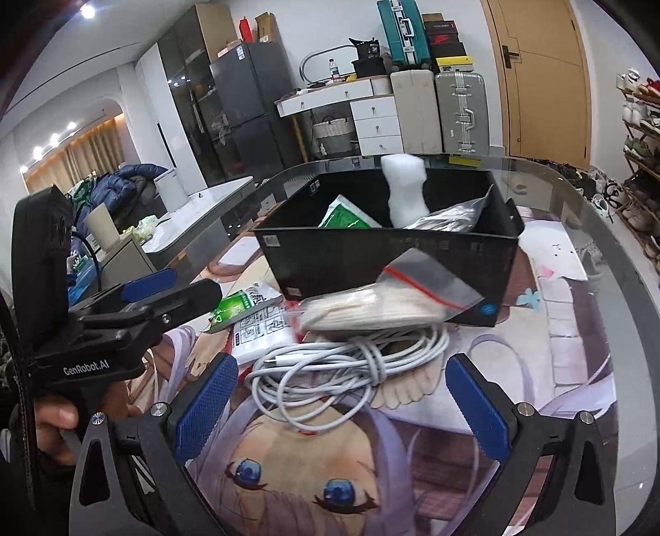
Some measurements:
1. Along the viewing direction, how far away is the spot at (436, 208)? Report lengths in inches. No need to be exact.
10 in
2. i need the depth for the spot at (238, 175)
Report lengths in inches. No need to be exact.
106 in
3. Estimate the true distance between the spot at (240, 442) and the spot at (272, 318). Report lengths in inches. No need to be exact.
4 in
